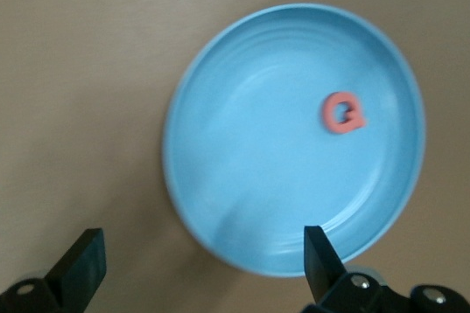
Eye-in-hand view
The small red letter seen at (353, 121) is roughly 3.2 centimeters across.
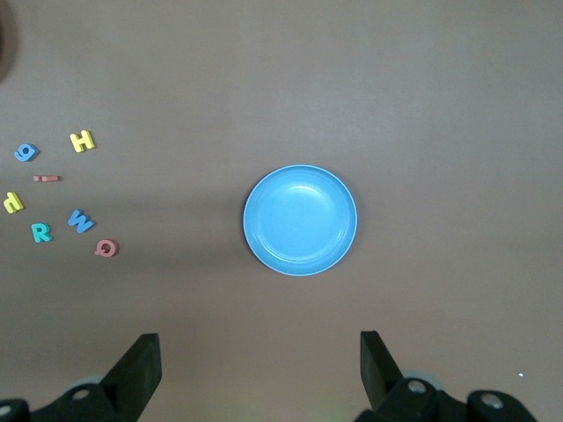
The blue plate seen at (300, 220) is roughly 19.7 centimeters across.
